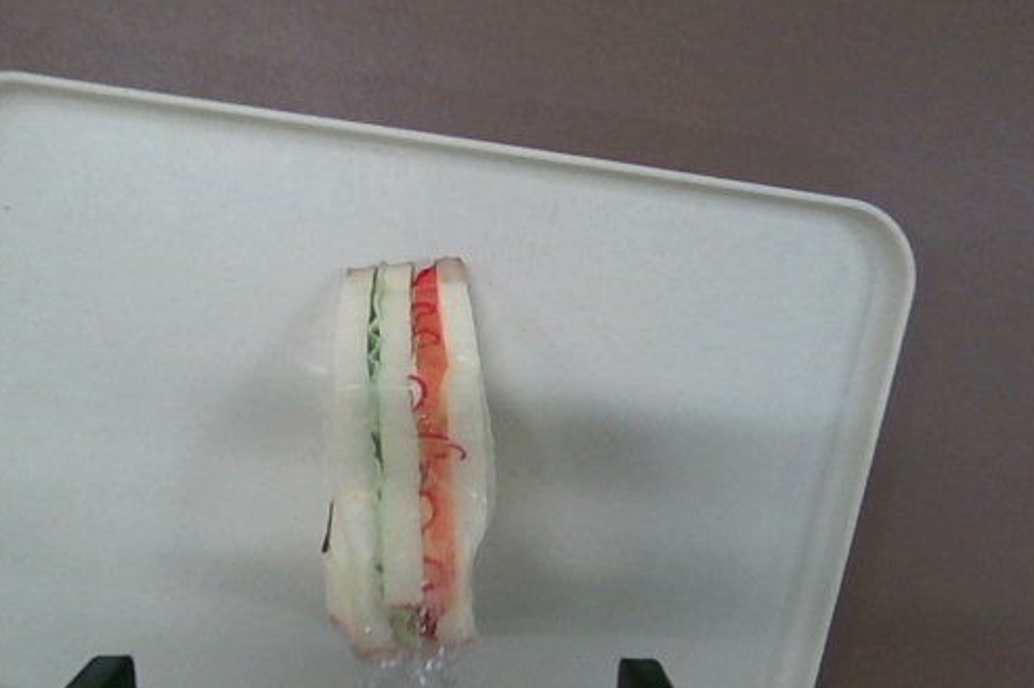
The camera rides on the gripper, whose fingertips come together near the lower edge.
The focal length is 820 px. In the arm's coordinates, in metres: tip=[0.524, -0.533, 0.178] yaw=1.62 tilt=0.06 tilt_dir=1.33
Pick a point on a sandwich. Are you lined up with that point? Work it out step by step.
Sandwich: at (410, 475)
Spot straight below the gripper: (387, 531)
Offset right in the image ≈ 0.007 m
Offset up in the image ≈ 0.015 m
Image right, in the arm's axes = (cos(yaw), sin(yaw)) = (cos(1.62), sin(1.62)) = (-0.049, 0.999)
Image up, in the arm's axes = (-sin(yaw), cos(yaw)) = (-0.999, -0.049)
Move = offset right × image right + offset up × image up = 0.007 × (-0.049, 0.999) + 0.015 × (-0.999, -0.049) = (-0.015, 0.006) m
New position = tip + move = (0.524, -0.533) + (-0.015, 0.006) = (0.509, -0.527) m
Distance to move = √((-0.015)² + 0.006²) = 0.016 m
Lined up (within 0.02 m)? 0.016 < 0.02, so yes
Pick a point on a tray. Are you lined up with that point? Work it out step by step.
Tray: at (105, 313)
Spot straight below the gripper: (387, 531)
Offset right in the image ≈ -0.108 m
Offset up in the image ≈ 0.062 m
Image right, in the arm's axes = (cos(yaw), sin(yaw)) = (cos(1.62), sin(1.62)) = (-0.049, 0.999)
Image up, in the arm's axes = (-sin(yaw), cos(yaw)) = (-0.999, -0.049)
Move = offset right × image right + offset up × image up = -0.108 × (-0.049, 0.999) + 0.062 × (-0.999, -0.049) = (-0.057, -0.111) m
New position = tip + move = (0.524, -0.533) + (-0.057, -0.111) = (0.467, -0.644) m
Distance to move = √((-0.057)² + (-0.111)²) = 0.125 m
Lined up (within 0.02 m)? 0.125 ≥ 0.02, so no
